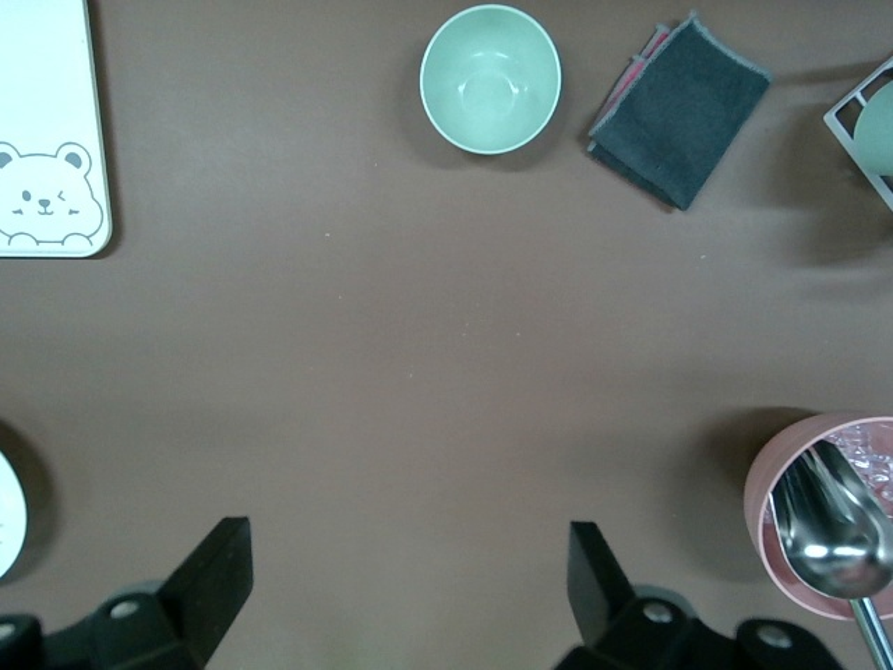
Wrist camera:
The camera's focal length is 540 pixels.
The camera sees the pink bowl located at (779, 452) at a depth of 0.484 m.
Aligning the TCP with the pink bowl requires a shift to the right.
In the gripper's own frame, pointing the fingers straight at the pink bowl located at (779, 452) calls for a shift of 0.311 m to the right and 0.082 m down.
